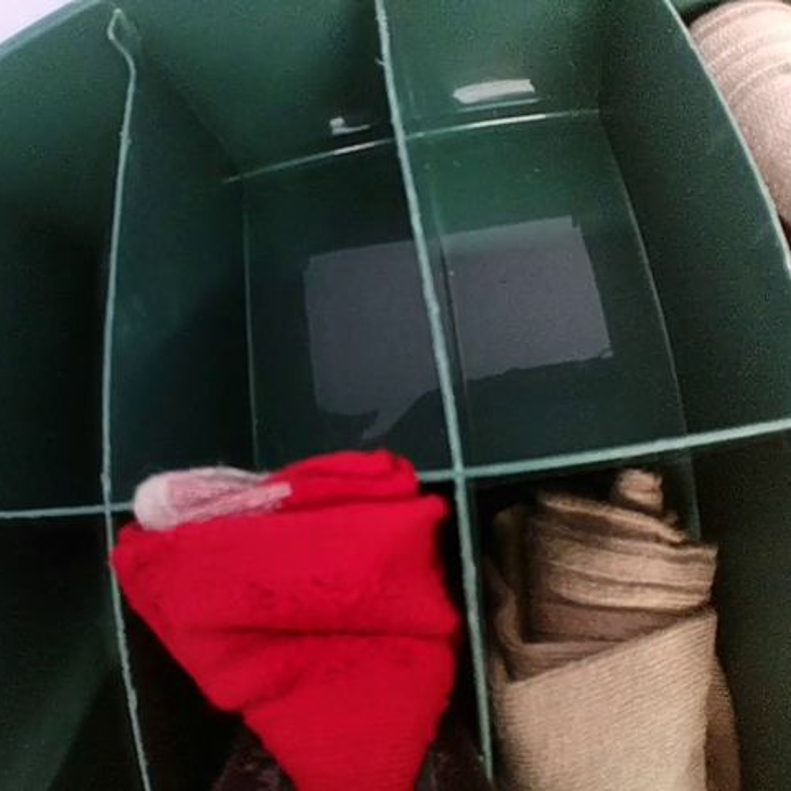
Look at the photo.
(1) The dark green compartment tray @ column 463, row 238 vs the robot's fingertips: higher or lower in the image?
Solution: higher
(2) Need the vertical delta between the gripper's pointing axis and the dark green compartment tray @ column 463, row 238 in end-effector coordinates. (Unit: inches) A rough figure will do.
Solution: 3 inches up
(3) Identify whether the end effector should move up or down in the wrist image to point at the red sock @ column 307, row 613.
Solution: up
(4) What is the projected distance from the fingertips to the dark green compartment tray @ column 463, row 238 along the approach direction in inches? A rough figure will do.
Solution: roughly 4 inches
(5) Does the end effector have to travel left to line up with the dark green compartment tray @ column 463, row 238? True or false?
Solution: false
